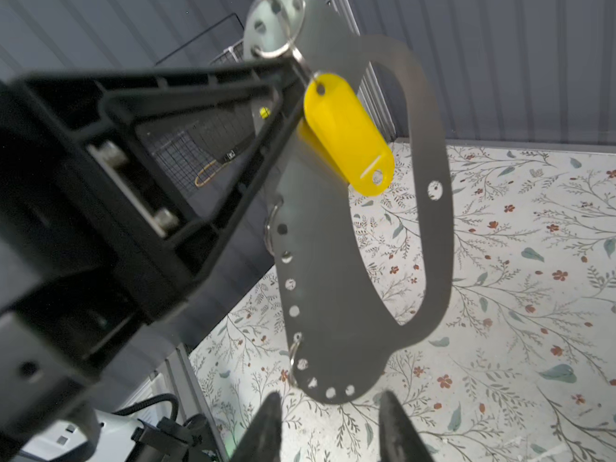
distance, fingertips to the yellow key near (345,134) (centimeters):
9.3
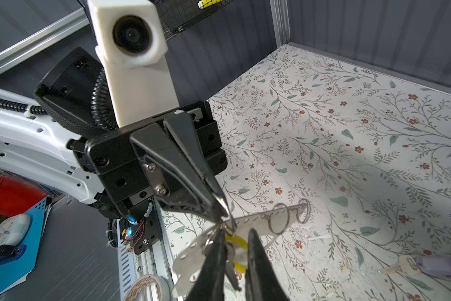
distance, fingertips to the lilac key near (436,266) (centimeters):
35.6
